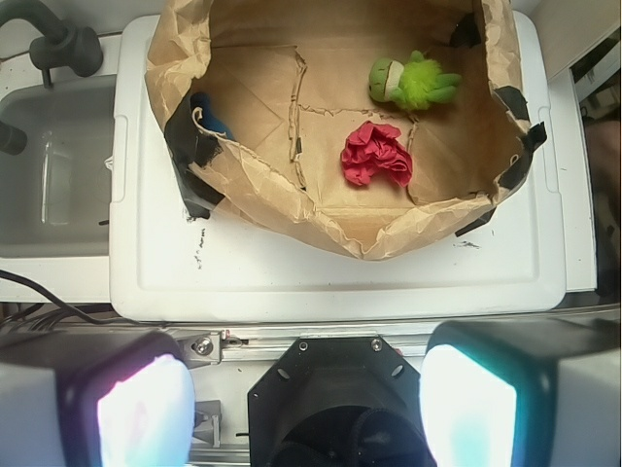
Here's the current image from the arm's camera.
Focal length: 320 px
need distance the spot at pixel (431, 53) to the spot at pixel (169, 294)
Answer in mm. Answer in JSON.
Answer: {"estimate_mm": 321}
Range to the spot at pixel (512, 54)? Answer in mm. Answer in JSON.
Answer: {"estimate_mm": 172}
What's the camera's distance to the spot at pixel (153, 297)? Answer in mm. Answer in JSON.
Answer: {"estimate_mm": 281}
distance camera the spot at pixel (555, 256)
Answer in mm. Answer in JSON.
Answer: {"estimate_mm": 277}
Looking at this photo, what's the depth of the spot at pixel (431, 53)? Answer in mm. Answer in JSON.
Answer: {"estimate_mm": 283}
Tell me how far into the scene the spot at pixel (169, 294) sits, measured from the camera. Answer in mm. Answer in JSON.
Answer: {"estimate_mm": 281}
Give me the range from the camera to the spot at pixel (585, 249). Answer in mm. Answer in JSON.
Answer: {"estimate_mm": 277}
